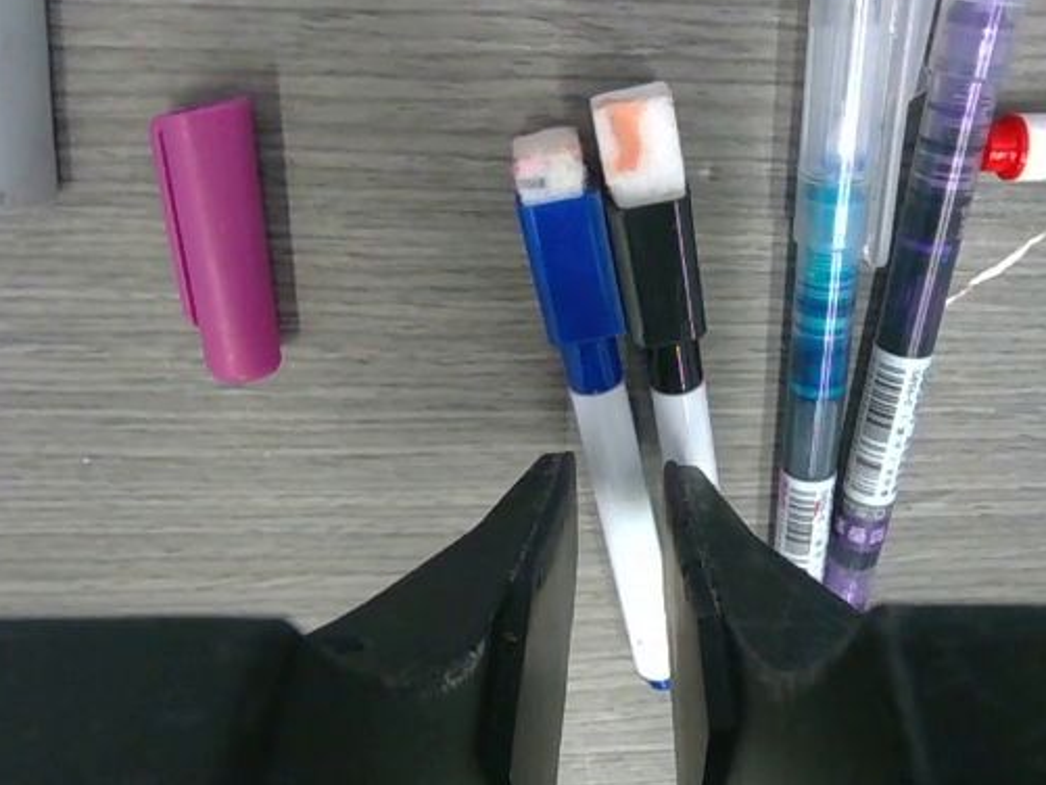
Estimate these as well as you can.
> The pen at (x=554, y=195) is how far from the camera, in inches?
The camera is 4.9 in from the pen at (x=554, y=195).
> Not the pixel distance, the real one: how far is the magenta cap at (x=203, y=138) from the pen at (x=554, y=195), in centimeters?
They're about 4.7 cm apart.
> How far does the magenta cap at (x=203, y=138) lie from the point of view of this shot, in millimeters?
Its depth is about 119 mm.
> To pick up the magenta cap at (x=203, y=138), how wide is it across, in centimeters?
Somewhere near 1.3 cm.
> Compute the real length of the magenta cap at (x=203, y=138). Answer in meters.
About 0.041 m, I think.
